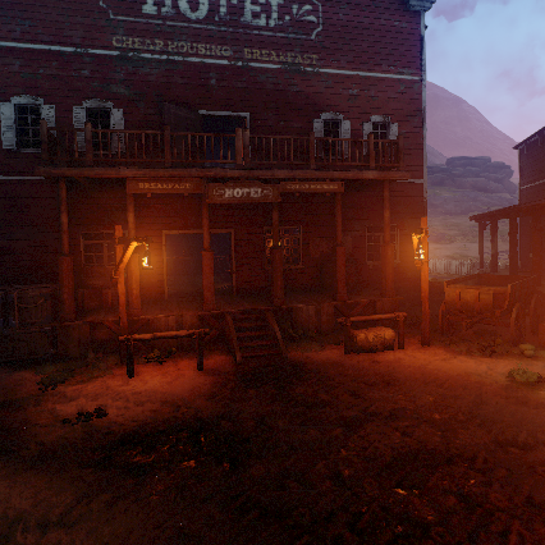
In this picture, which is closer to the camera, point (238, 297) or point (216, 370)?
point (216, 370)

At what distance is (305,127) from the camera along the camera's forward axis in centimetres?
1464

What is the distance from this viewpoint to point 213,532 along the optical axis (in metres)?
4.32

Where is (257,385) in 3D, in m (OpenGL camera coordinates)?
(-0.29, -2.29, -8.43)

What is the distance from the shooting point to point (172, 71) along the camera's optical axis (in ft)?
43.7

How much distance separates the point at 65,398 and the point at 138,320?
330 cm

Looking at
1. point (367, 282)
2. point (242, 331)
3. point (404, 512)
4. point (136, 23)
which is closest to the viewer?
point (404, 512)

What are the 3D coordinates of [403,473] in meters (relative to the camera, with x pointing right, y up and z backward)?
(1.64, -2.50, -5.23)

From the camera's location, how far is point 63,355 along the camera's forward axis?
10.5 metres

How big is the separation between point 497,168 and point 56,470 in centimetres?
7140

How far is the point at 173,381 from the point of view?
346 inches

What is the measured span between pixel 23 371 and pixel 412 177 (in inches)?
564

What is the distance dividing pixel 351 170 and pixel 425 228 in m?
2.72

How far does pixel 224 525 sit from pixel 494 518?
9.25ft

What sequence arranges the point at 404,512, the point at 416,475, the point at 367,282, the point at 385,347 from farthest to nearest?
the point at 367,282 > the point at 385,347 > the point at 416,475 > the point at 404,512

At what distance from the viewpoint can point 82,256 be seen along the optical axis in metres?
13.0

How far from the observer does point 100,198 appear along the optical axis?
13.1 m

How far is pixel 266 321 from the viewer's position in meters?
11.4

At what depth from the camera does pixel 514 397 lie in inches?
294

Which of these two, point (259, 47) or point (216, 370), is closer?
point (216, 370)

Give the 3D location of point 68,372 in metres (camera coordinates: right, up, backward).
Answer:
(-4.55, -2.23, -9.27)

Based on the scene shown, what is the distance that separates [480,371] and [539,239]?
7.61m

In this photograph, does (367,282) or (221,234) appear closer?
(367,282)
